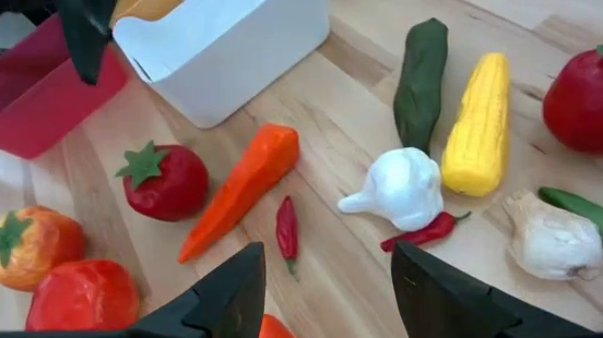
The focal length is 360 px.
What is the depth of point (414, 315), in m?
0.09
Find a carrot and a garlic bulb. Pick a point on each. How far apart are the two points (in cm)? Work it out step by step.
Carrot: pixel (270, 157), depth ≈ 29.3 cm
Garlic bulb: pixel (556, 250), depth ≈ 19.2 cm
Difference across the image ≈ 17.4 cm
Depth difference = 29.3 − 19.2 = 10.1 cm
Total distance = √(difference across the image² + depth difference²) = √(17.4² + 10.1²) = 20.1 cm
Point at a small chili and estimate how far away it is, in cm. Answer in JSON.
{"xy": [441, 225], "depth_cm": 23.9}
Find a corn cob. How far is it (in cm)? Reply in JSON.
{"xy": [473, 159], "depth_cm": 23.0}
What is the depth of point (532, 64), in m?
0.28
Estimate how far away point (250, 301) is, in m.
0.08
